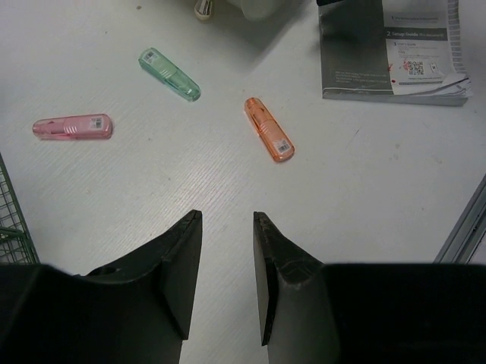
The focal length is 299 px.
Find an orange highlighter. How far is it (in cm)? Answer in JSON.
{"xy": [269, 139], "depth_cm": 34.4}
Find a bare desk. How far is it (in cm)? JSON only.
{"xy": [365, 174], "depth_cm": 35.4}
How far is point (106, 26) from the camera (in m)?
0.380
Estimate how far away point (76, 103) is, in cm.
35.2
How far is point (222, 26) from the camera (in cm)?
39.0
